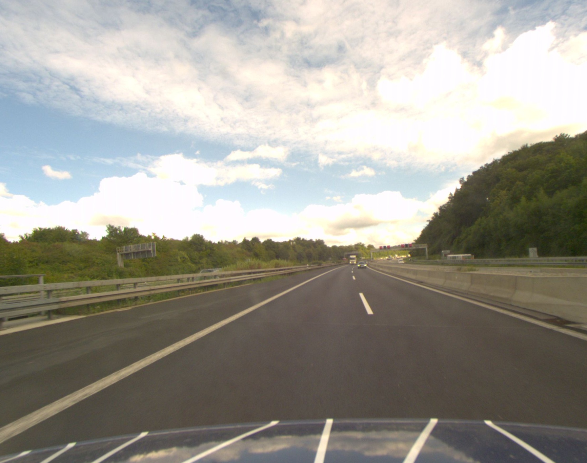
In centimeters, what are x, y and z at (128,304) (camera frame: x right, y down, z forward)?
(-630, 294, 1263)

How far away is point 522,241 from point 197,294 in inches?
2859

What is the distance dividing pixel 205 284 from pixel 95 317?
7.19m

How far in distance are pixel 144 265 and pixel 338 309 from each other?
68.2 m

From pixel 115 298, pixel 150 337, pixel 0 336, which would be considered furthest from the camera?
pixel 115 298

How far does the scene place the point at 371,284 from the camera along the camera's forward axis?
19957 millimetres

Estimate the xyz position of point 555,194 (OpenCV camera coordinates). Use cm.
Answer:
(5983, -838, 6475)

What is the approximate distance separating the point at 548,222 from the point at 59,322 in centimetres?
7106

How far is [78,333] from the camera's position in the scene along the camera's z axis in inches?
329

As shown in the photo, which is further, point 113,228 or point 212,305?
point 113,228

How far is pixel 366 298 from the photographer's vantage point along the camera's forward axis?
1269 cm

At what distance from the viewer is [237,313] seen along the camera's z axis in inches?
412

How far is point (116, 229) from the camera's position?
71727mm

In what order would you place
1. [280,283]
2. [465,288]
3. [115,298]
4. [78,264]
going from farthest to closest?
[78,264] > [280,283] > [465,288] > [115,298]

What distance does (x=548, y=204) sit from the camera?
55.1 metres

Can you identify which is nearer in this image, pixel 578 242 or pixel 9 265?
pixel 9 265

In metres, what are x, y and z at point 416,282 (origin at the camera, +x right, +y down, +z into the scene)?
(8.73, 3.63, 20.53)

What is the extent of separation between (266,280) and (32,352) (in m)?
21.7

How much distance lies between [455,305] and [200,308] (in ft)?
30.6

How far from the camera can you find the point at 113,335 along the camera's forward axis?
25.9 feet

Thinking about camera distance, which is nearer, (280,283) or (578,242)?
(280,283)

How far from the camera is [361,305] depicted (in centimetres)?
1083

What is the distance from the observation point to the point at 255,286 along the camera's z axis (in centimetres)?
2196
